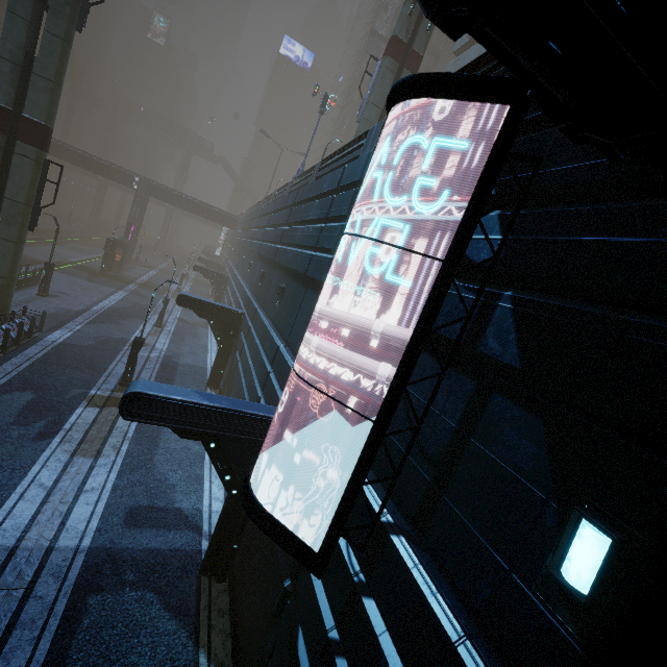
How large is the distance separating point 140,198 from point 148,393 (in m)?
51.3

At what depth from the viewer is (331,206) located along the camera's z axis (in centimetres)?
1013

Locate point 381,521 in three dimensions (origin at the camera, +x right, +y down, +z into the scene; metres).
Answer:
(0.63, 2.43, 4.31)

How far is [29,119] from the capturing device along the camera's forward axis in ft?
47.5

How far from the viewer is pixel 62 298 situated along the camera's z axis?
80.9ft

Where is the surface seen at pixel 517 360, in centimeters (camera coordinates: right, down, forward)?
(181, 26, 327)

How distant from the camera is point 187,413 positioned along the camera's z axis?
7.36 metres

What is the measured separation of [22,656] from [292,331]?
346 inches

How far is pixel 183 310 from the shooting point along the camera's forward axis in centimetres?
3491

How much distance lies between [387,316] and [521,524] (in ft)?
12.1

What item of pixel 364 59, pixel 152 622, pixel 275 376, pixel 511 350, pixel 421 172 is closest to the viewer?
pixel 511 350

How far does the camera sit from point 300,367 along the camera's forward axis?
9297 millimetres

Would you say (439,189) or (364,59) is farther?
(364,59)

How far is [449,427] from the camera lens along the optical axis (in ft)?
13.3

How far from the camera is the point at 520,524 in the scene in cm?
302

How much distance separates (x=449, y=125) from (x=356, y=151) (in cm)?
603

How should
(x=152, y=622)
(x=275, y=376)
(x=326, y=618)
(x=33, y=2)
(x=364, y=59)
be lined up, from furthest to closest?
(x=364, y=59) > (x=33, y=2) > (x=275, y=376) > (x=152, y=622) > (x=326, y=618)

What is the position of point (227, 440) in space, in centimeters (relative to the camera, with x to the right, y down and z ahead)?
(-248, 250, 782)

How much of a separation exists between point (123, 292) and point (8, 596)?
3072 cm

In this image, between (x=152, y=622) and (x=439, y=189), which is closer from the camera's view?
(x=439, y=189)

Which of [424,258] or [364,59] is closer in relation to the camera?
[424,258]

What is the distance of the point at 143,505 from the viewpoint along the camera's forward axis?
1025 centimetres

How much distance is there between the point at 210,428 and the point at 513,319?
668 cm
